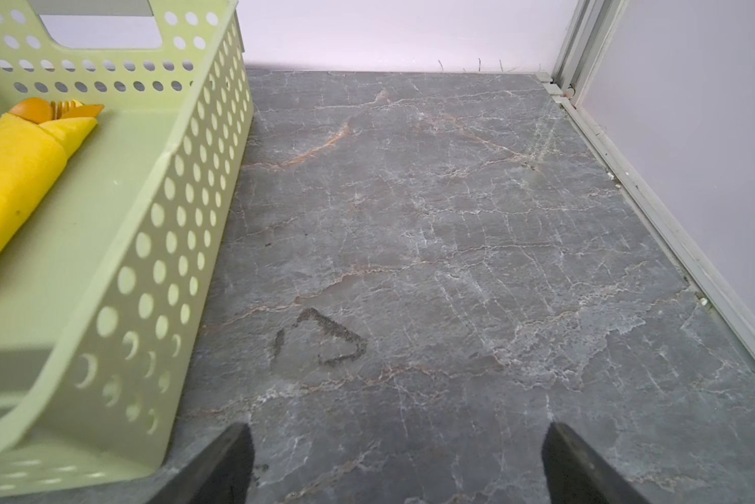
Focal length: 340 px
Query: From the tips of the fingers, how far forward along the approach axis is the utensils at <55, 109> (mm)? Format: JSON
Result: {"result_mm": 220}
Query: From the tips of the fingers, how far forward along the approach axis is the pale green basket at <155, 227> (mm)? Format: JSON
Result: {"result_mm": 61}
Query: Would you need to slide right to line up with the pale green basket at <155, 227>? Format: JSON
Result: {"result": false}
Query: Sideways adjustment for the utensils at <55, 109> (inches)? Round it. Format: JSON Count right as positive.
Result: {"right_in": -10}
